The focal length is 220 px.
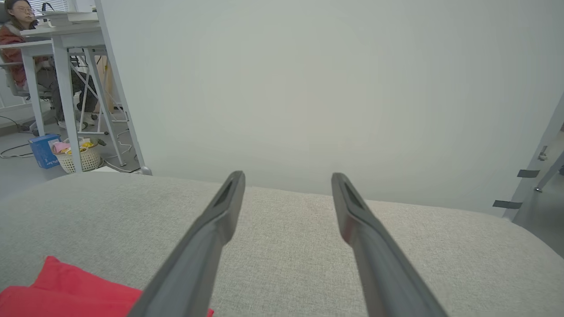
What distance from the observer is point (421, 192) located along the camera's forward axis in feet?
1.72

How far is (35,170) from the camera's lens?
3.972 ft

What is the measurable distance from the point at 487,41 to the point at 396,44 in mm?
149

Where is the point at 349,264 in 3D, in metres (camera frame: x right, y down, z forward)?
(0.085, 0.135, 0.277)

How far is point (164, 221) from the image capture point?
360 mm

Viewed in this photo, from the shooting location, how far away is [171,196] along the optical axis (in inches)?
16.94

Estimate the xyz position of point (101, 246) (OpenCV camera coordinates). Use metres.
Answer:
(-0.261, 0.128, 0.305)

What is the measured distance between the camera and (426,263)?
11.06 inches

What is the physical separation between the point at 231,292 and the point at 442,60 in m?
0.51

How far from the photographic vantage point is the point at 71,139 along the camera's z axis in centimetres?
96.3

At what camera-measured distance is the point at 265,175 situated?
61.6 cm

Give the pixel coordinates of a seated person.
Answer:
(14, 29)

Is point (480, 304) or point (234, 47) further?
point (234, 47)

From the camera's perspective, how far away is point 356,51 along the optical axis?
0.44m

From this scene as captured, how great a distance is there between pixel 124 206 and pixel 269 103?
1.211 feet

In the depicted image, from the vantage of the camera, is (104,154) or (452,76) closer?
(452,76)

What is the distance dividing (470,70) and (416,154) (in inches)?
7.29

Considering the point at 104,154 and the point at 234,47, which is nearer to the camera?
the point at 234,47
